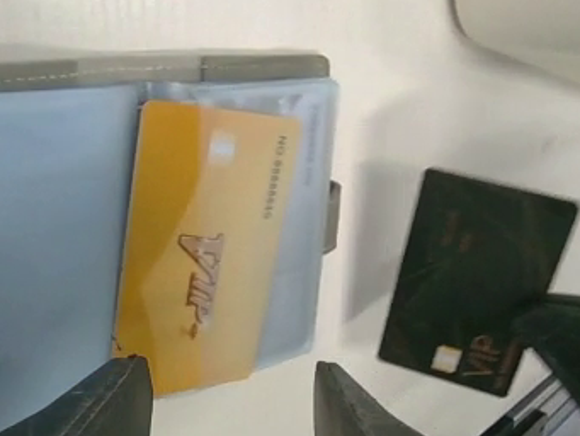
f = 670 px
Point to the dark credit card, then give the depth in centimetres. 477,280, 24.5 cm
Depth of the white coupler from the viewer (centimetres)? I can't see the white coupler here.
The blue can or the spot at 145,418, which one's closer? I'd need a view that shows the blue can, and this one doesn't.
